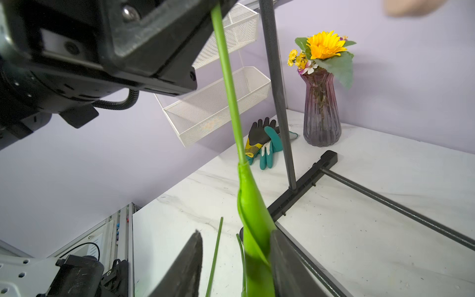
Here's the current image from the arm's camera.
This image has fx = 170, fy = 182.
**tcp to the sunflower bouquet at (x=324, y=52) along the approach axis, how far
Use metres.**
0.314 metres.

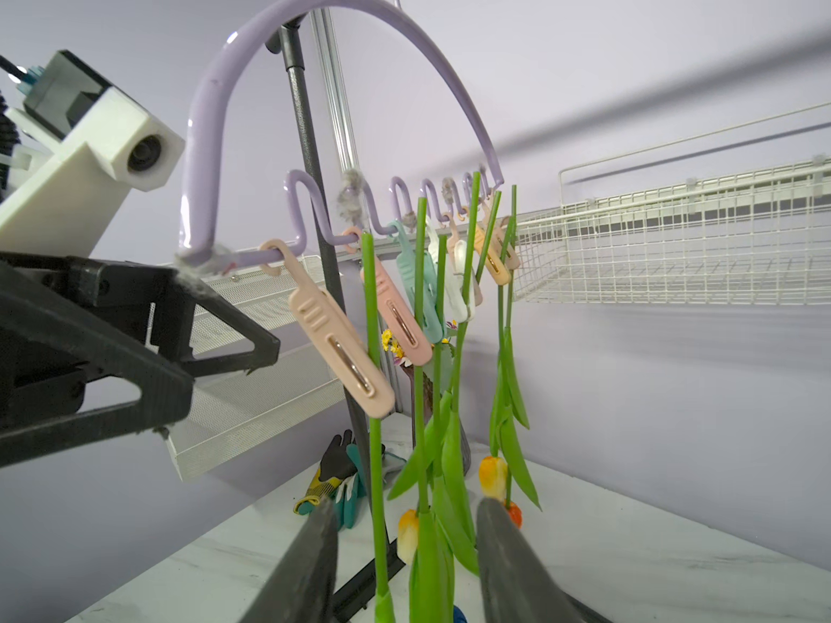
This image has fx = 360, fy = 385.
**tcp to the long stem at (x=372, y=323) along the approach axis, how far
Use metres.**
0.051 metres.

